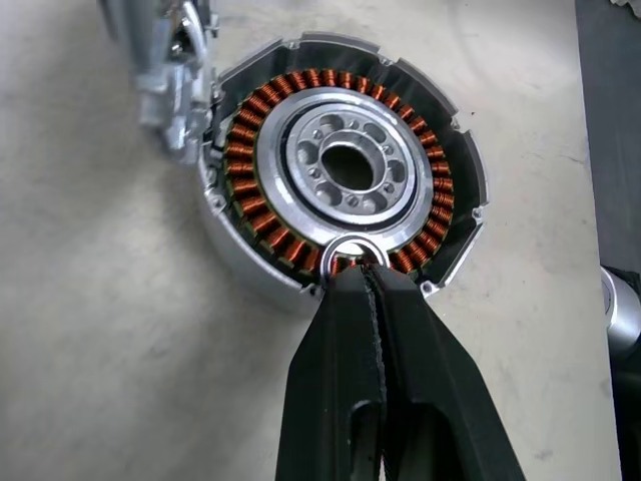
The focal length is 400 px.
Give me the depth of pixel <249, 398>. Answer in m. Just the number.
0.111
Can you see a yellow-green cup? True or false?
false
